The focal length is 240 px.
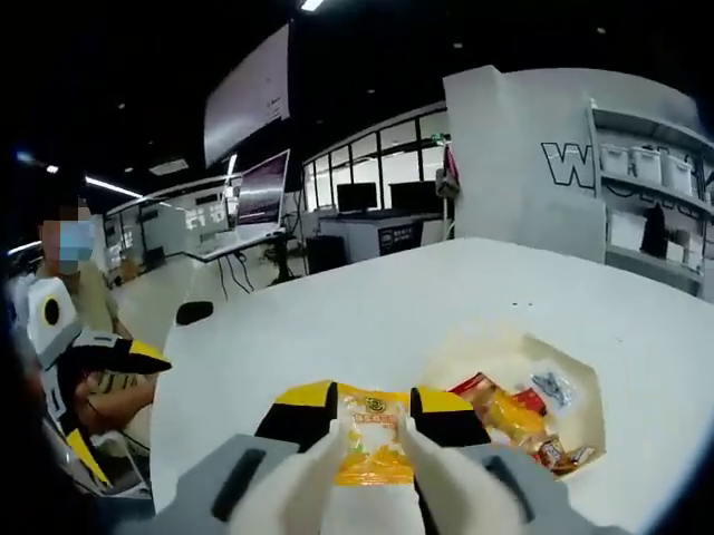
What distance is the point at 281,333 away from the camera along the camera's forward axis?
0.36 meters

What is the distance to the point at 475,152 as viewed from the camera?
84.68 inches

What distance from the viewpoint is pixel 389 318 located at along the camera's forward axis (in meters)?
0.40

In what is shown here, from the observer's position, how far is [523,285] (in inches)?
18.53

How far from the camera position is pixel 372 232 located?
2269 mm

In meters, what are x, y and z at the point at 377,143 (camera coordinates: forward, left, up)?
(4.018, -0.133, 2.649)

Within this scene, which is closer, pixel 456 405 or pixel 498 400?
pixel 456 405

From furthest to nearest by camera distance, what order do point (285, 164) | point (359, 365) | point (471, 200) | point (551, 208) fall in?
point (471, 200)
point (551, 208)
point (285, 164)
point (359, 365)

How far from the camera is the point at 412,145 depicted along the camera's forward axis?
349.0 centimetres

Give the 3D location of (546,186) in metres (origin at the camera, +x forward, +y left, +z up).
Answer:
(1.785, -1.801, 0.958)

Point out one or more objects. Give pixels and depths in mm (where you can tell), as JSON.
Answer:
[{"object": "yellow-orange snack packet", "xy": [374, 446]}, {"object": "container", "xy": [491, 348], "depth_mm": 260}, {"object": "seated person", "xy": [78, 279]}]

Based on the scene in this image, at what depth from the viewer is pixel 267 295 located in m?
0.53

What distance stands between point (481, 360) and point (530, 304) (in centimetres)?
22.6

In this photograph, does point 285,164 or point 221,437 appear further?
point 285,164

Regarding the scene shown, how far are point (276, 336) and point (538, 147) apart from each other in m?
2.75

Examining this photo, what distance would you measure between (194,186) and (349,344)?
644.4cm

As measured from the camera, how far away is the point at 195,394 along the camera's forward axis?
21.7 cm

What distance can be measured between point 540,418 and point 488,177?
8.718 ft
